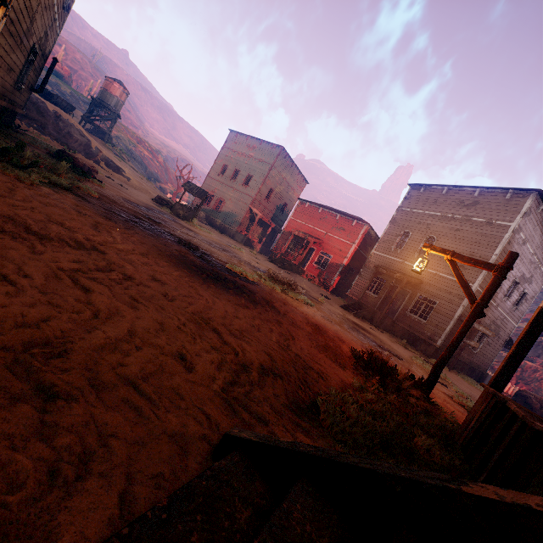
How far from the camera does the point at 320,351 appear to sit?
195 inches

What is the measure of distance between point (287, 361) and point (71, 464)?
268 centimetres

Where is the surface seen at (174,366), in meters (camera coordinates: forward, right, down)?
(2.14, -0.77, 0.75)

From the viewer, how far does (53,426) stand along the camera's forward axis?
122 centimetres

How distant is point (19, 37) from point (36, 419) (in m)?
12.0

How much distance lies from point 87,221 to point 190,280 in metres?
2.09

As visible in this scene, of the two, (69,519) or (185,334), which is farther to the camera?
(185,334)

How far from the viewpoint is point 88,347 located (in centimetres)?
181

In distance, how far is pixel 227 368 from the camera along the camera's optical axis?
99.0 inches

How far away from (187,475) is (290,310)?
20.0 feet

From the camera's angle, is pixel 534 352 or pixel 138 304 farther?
pixel 534 352

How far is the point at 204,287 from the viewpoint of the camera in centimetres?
487

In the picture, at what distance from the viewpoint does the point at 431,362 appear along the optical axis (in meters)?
14.3

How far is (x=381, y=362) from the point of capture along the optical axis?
15.0ft

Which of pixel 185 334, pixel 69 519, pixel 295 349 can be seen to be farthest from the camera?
pixel 295 349

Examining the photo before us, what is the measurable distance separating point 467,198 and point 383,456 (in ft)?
68.0

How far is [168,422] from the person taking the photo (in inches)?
61.9

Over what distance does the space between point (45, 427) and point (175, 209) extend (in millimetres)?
17708

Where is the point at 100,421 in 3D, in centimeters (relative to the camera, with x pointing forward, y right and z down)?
(136, -86, 75)

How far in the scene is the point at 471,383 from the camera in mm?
14297

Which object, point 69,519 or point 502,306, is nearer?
point 69,519

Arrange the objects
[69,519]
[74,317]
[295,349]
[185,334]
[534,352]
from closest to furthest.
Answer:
1. [69,519]
2. [74,317]
3. [185,334]
4. [295,349]
5. [534,352]

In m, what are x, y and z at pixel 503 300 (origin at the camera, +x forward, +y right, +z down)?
(17.59, 15.04, 1.90)
